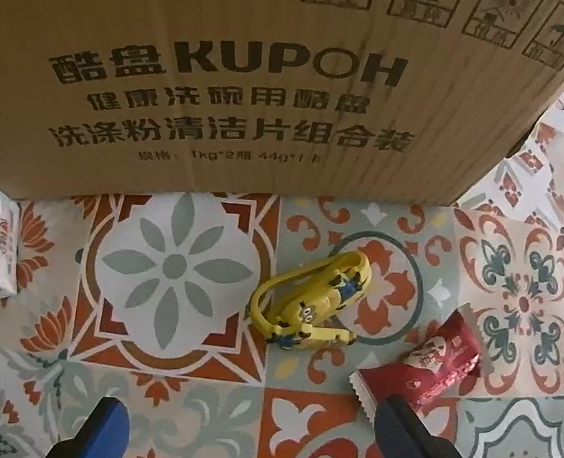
Next, the distance between the surface at (x=89, y=146) and the surface at (x=363, y=32). Give it in cm. 10.6 centimeters
Which is closer: the surface at (x=499, y=347), the surface at (x=363, y=32)? The surface at (x=363, y=32)
Tell me the distance from the camera to the surface at (x=205, y=214). Give it in cm. 18.0 centimeters
Taking depth into account, what's the distance between the surface at (x=451, y=281) and the surface at (x=499, y=347)? Give it in cm. 4.4 centimeters
For the log: distance between the surface at (x=205, y=214) and the surface at (x=267, y=170)? Give it in cm. 4.1 centimeters
How far does the camera sit from the surface at (x=89, y=146)? Give it in cm. 13.4 centimeters
Does the surface at (x=451, y=281) sit beyond the 40 centimeters mark from the camera? Return a boolean. False
